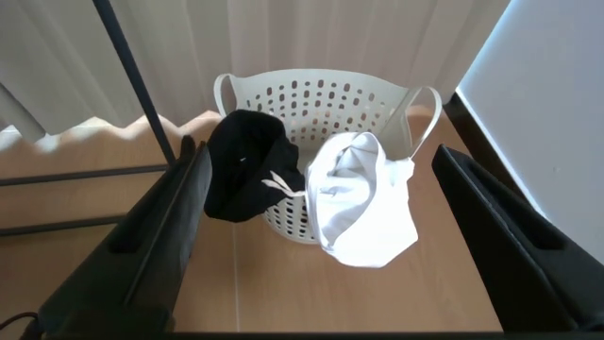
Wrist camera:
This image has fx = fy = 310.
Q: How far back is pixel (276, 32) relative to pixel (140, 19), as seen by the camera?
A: Roughly 115mm
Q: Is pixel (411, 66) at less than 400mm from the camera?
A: Nope
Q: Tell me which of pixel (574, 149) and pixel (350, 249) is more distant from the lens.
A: Pixel (574, 149)
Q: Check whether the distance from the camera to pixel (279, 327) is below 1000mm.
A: Yep
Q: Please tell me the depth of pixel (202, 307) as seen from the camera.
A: Roughly 732mm
